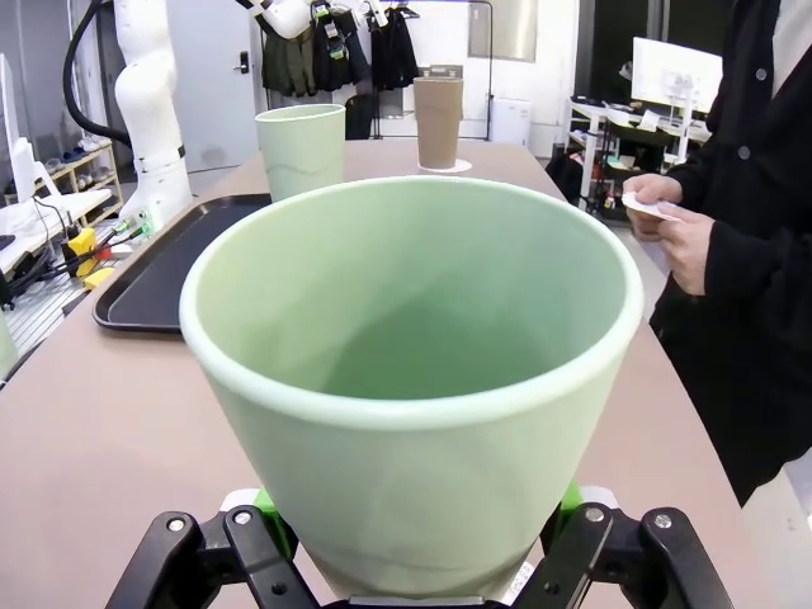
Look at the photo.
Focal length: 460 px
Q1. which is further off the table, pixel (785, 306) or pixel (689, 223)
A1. pixel (689, 223)

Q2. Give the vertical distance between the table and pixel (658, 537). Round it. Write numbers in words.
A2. fourteen centimetres

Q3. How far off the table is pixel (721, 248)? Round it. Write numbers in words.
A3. six centimetres

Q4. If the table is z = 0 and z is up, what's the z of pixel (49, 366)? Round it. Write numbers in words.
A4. zero centimetres

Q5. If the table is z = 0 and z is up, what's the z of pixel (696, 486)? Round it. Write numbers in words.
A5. zero centimetres

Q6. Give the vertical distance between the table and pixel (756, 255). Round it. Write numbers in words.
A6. seven centimetres

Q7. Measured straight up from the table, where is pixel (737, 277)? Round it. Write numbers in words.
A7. four centimetres

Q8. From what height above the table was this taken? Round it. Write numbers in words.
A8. twenty-two centimetres

